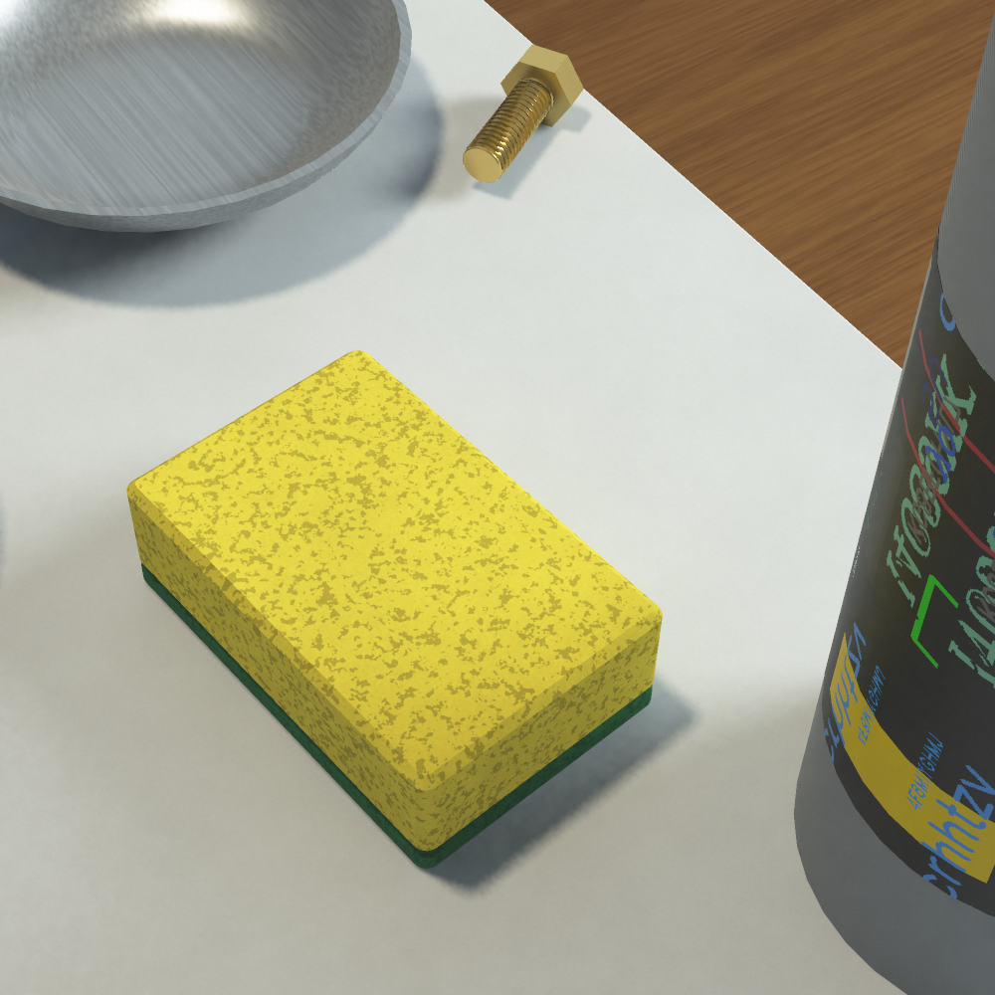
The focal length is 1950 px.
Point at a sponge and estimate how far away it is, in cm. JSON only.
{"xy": [396, 602], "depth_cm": 39.5}
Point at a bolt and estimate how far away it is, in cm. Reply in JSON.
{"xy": [522, 110], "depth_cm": 52.5}
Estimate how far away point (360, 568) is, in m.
0.40
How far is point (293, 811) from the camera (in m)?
0.40
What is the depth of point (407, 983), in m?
0.38
